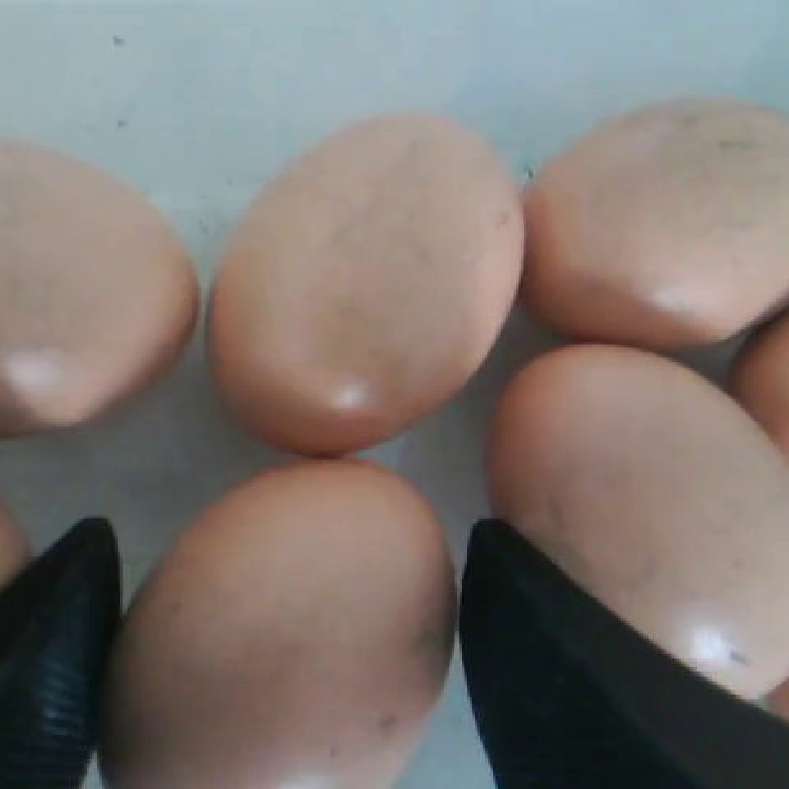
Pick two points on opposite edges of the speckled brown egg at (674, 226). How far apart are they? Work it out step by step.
Physical size ~ 3.8 cm
Edges: (674, 101), (674, 347)
Size in pixels = 347 - 101 = 246 px
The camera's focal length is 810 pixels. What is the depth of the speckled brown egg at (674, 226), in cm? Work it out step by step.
Distance from the camera = focal length * physical size / size in pixels = 810 * 3.8 / 246 = 12.5 cm
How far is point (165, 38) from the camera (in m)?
0.156
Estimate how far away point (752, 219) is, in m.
0.118
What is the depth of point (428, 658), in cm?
9.8
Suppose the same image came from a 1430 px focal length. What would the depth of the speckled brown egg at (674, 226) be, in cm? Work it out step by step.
Distance from the camera = focal length * physical size / size in pixels = 1430 * 3.8 / 246 = 22.1 cm
